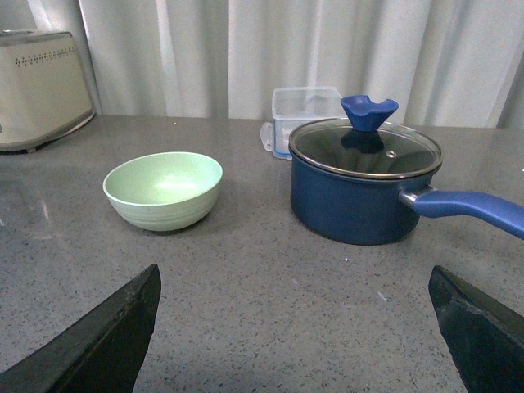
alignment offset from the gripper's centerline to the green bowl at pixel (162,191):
13.9 cm left, then 13.4 cm down.
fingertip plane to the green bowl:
29.7 cm.
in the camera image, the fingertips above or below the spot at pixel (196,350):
Above.
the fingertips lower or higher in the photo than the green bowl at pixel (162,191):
Lower.
